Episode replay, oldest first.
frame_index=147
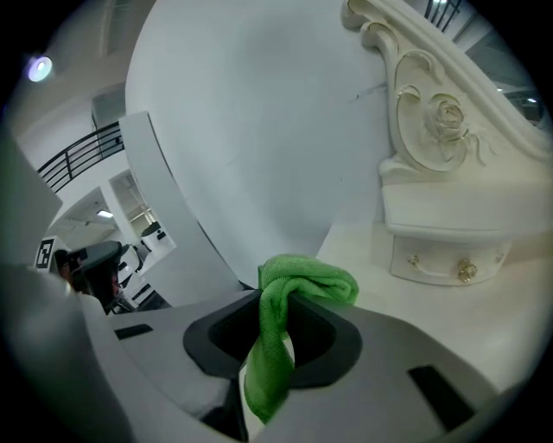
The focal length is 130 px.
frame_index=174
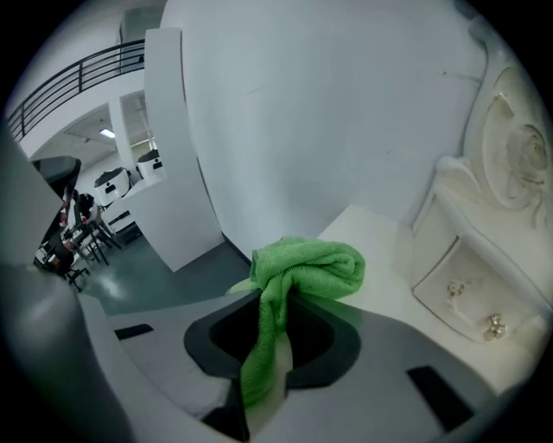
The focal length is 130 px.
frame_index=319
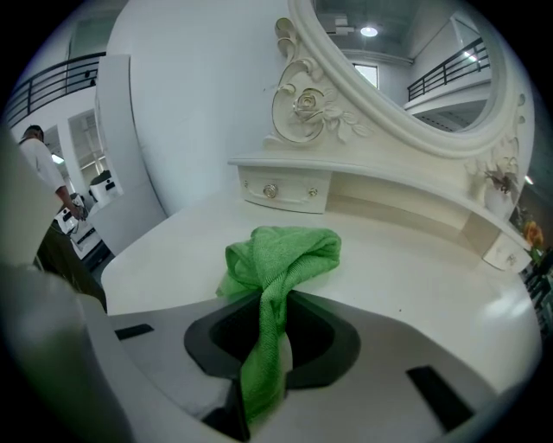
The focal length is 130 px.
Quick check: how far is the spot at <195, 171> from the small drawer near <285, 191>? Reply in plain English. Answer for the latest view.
The Euclidean distance from the spot at <195, 171> to the small drawer near <285, 191> measures 52.0 cm.
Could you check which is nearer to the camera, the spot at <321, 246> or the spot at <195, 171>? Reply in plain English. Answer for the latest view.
For the spot at <321, 246> versus the spot at <195, 171>, closer to the camera is the spot at <321, 246>.
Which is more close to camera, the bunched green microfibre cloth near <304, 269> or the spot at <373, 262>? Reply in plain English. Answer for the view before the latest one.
Of the bunched green microfibre cloth near <304, 269> and the spot at <373, 262>, nearest the camera position is the bunched green microfibre cloth near <304, 269>.
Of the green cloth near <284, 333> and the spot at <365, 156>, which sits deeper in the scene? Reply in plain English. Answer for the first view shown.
Depth comparison of the green cloth near <284, 333> and the spot at <365, 156>: the farther is the spot at <365, 156>.
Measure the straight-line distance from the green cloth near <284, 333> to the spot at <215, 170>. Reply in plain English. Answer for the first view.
From the green cloth near <284, 333> to the spot at <215, 170> it is 54.4 cm.
